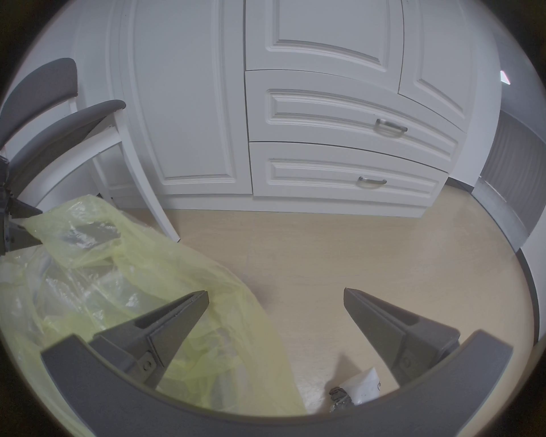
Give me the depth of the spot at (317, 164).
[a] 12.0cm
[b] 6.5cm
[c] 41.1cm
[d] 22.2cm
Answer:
c
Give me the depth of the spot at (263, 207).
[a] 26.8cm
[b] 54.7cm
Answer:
b
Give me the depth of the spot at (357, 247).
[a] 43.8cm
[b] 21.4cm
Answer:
a
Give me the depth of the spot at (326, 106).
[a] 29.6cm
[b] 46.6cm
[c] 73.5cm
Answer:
a
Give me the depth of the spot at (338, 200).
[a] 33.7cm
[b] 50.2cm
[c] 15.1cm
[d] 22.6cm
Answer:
b
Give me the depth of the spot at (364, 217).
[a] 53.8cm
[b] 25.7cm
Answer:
a
